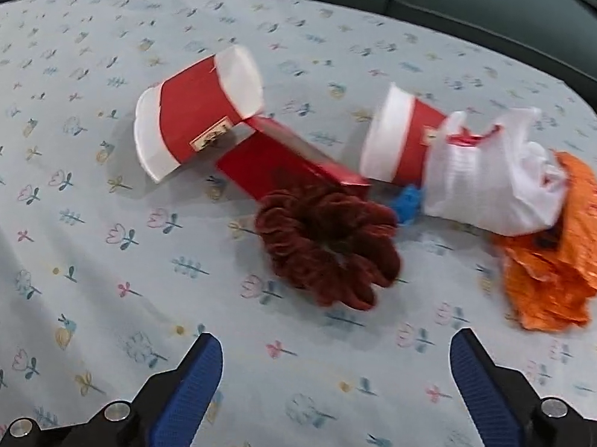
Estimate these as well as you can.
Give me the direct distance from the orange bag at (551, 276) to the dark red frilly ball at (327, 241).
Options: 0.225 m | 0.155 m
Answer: 0.155 m
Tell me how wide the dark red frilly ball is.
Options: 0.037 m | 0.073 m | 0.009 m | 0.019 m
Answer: 0.073 m
